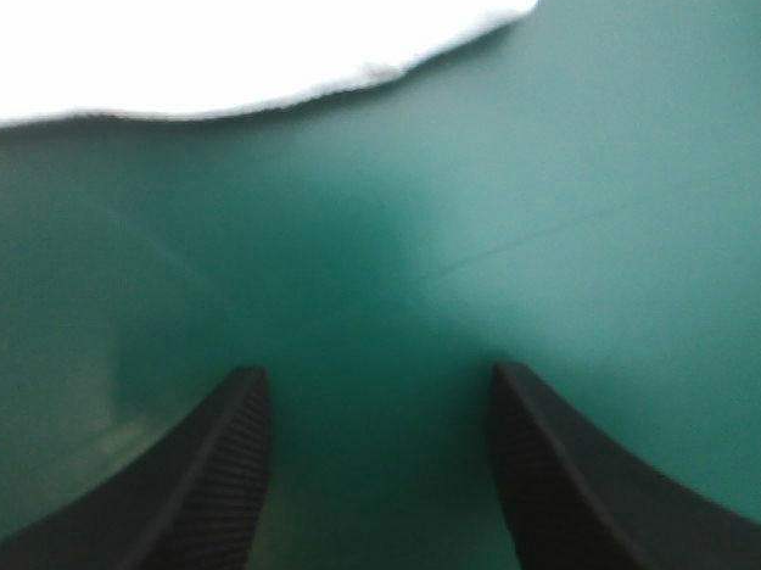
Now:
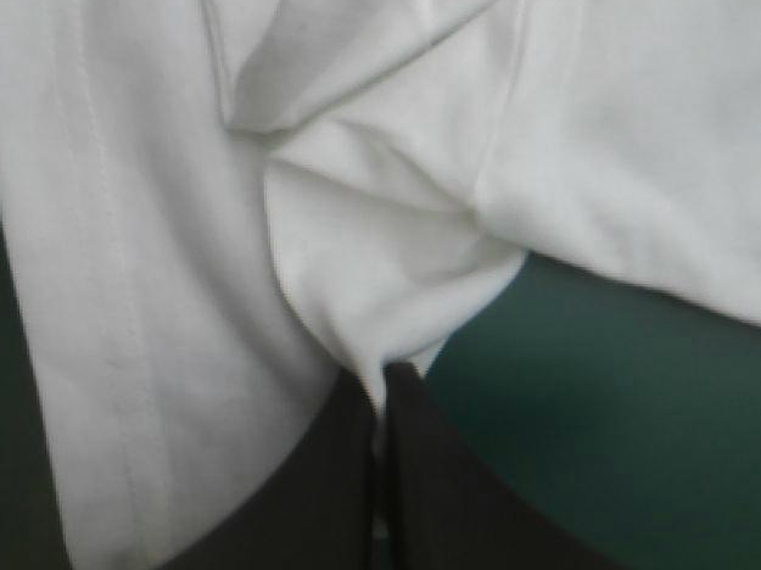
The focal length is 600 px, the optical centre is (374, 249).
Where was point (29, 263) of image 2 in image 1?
out of view
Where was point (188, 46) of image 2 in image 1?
out of view
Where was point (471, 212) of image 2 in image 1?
out of view
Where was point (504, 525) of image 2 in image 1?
on the gripper
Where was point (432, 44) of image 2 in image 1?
out of view
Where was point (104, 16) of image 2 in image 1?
out of view
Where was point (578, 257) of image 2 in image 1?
out of view
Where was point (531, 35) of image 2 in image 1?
out of view
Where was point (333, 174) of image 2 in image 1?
out of view
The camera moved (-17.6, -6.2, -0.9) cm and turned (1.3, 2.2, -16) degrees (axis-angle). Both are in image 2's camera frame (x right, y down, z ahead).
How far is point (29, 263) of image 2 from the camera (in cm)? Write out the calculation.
Match in image 1: out of view, so can't triangulate
Depth by eye ≈ 11.3 cm
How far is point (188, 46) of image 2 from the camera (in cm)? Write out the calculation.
Match in image 1: out of view, so can't triangulate
Depth by eye ≈ 11.2 cm
